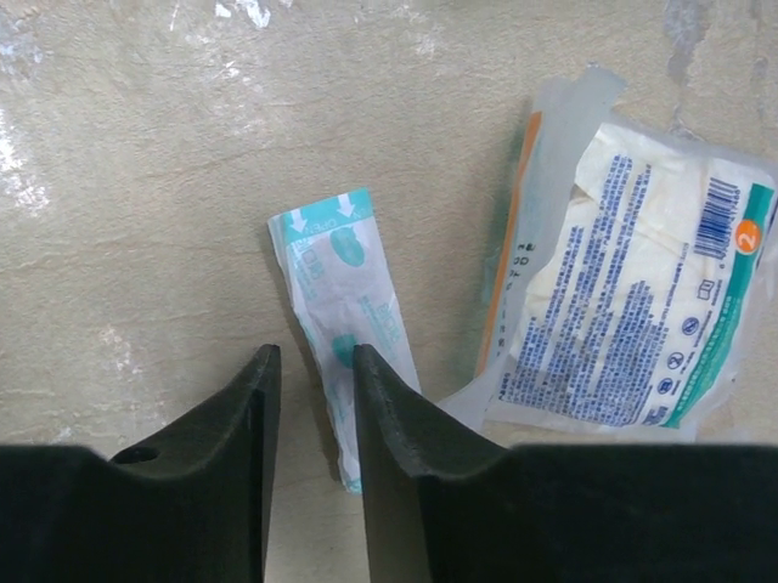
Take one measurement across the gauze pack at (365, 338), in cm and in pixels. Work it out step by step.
True span: about 2.6 cm
Edges: (314, 352), (403, 329)
Span in the image = sqrt((403 - 314)^2 + (352 - 329)^2) = 92 px
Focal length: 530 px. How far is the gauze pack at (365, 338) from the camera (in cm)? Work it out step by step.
Depth = focal length * true span / span in the image = 530 * 2.6 / 92 = 15.0 cm
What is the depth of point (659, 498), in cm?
3.2
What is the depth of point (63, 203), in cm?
13.8
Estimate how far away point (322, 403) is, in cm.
15.9
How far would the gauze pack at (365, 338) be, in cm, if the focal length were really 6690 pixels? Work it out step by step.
Depth = focal length * true span / span in the image = 6690 * 2.6 / 92 = 189.1 cm
